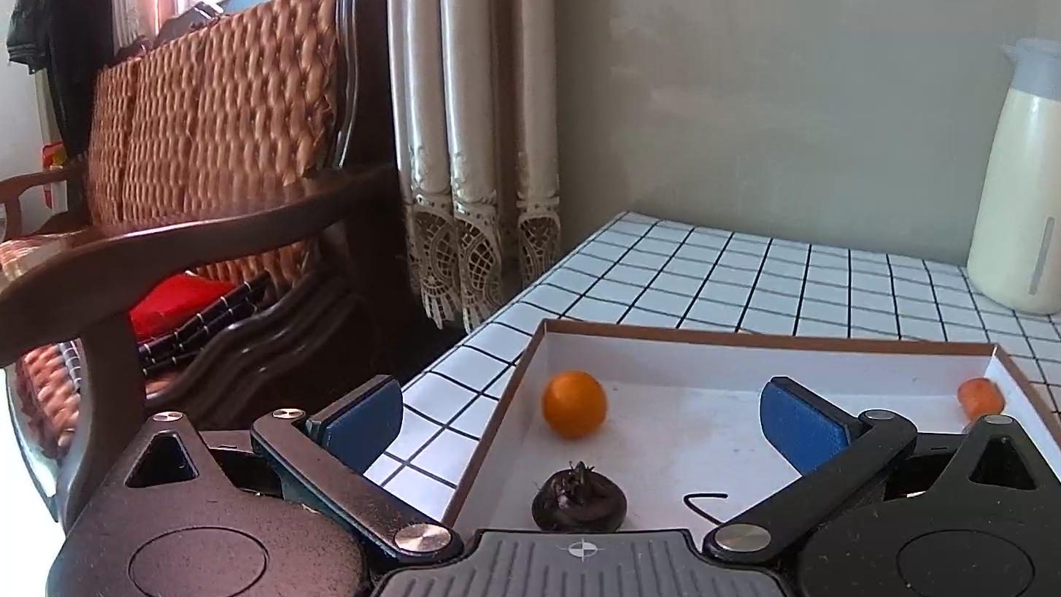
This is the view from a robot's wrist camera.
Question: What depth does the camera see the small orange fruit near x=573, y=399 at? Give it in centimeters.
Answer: about 30.0 centimeters

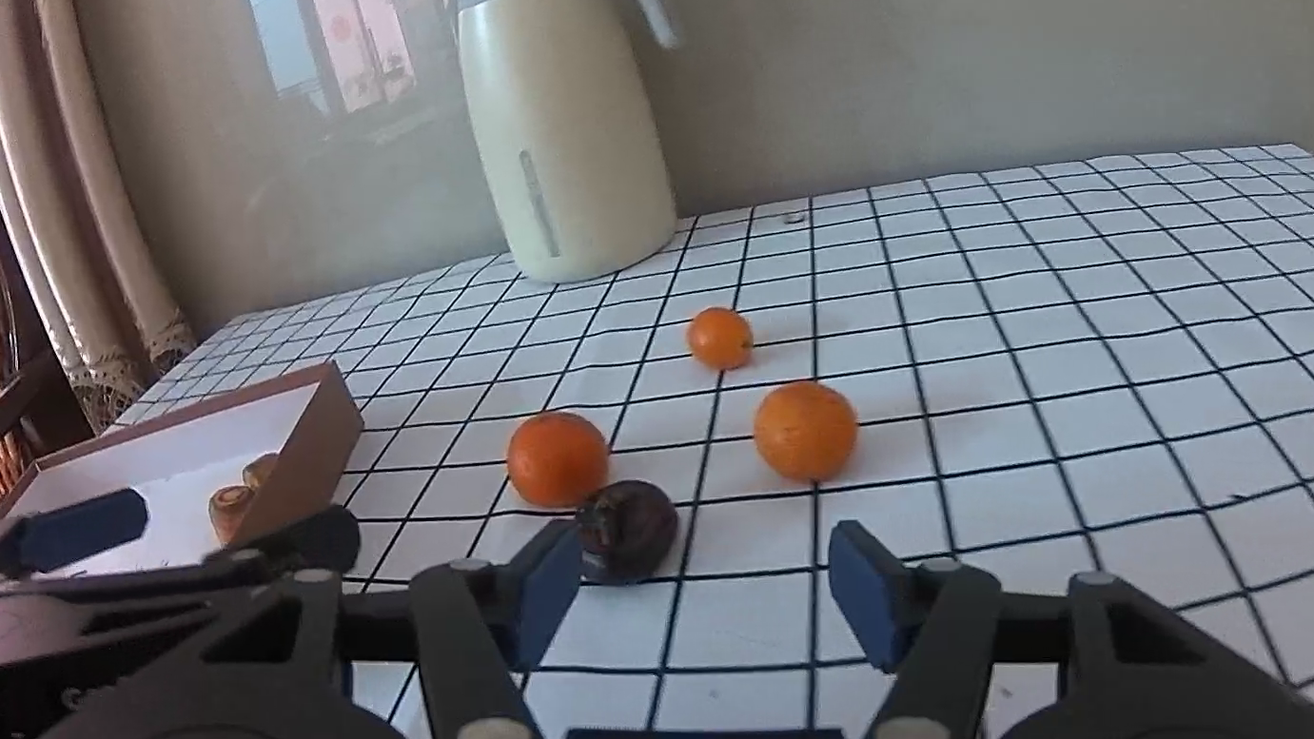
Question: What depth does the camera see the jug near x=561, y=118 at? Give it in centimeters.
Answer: about 45.1 centimeters

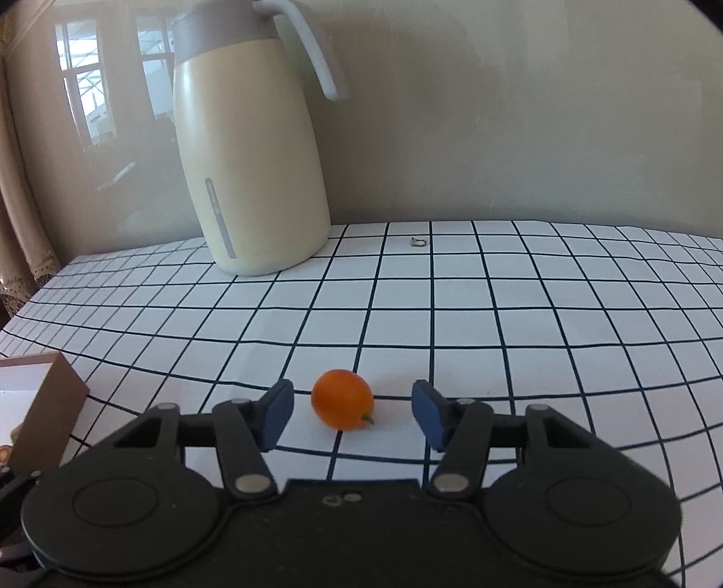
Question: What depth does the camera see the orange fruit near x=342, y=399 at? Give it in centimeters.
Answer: about 15.9 centimeters

